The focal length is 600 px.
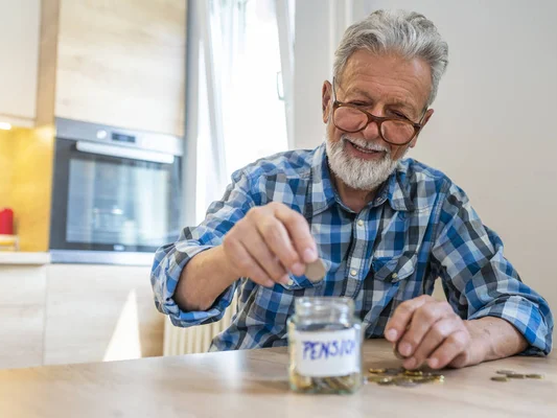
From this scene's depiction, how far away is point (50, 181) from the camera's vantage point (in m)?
2.54

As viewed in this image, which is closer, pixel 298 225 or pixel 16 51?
pixel 298 225

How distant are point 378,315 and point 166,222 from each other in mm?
1763

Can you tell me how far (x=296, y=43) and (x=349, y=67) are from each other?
96 centimetres

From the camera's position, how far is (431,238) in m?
1.37

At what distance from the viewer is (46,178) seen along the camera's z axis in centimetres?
257

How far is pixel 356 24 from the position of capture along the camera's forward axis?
4.37 ft

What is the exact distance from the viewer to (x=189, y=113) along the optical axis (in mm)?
2992

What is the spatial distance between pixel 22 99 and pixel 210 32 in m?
0.92

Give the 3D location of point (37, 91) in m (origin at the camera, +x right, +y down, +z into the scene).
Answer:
(-1.10, -0.53, 2.70)

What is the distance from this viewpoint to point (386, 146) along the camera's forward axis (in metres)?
1.32

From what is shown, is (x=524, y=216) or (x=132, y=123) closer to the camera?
(x=524, y=216)

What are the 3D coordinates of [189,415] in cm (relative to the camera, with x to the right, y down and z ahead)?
(-8, 18, 53)

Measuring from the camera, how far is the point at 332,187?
137 cm

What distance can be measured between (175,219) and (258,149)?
54 cm

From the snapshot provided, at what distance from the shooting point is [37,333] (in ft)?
7.88

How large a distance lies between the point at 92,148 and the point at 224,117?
25.3 inches

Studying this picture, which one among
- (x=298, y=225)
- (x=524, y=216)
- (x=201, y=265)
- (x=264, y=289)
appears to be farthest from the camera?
(x=524, y=216)

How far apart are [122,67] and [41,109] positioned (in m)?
0.42

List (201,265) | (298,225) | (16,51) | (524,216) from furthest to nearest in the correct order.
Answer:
(16,51) → (524,216) → (201,265) → (298,225)

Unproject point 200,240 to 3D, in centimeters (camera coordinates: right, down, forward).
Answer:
(-15, 6, 115)

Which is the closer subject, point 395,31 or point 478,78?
point 395,31

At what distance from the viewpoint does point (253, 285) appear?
135 cm
